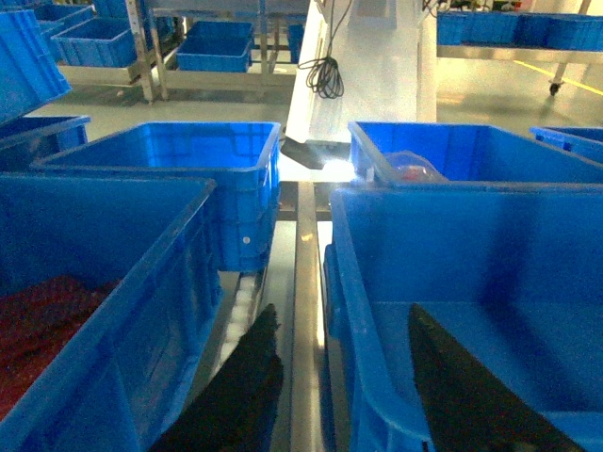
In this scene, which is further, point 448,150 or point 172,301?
point 448,150

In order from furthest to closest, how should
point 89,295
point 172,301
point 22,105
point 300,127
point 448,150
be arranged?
point 300,127 → point 448,150 → point 22,105 → point 89,295 → point 172,301

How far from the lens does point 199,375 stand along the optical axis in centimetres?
41.9

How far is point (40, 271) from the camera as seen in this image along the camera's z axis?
52.6 centimetres

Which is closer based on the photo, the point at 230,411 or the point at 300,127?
the point at 230,411

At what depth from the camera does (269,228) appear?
2.194 feet

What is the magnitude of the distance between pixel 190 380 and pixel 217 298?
0.435 feet

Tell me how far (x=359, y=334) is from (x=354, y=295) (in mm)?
41

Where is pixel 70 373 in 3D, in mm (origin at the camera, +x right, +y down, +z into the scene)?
(-121, 70, 190)

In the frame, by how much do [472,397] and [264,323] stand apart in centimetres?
5.0

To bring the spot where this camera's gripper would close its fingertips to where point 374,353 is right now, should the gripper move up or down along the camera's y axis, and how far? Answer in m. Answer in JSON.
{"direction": "down", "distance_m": 0.040}

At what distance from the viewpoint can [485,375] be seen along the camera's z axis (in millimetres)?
75

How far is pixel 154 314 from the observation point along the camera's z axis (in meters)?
0.307

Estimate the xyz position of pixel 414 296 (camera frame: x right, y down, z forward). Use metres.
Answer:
(0.141, 0.084, 0.518)

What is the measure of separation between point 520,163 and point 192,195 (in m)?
0.650

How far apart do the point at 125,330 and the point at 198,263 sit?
173mm

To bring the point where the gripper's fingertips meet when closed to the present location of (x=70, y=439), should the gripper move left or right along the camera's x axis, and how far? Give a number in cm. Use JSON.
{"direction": "left", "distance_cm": 13.2}

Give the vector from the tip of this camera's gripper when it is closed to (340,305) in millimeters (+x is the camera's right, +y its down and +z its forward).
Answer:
(12, 27, 167)

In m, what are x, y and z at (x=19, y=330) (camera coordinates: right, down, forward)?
(-0.305, 0.100, 0.395)

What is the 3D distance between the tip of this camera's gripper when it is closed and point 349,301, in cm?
14.3

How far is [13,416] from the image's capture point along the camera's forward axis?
16.1cm

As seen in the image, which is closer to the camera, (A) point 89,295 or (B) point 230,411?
(B) point 230,411

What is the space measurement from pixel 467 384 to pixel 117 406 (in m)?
0.243

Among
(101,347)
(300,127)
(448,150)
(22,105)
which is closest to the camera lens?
(101,347)

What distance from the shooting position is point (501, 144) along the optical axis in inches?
33.16

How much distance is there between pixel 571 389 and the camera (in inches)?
15.91

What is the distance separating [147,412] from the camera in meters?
0.296
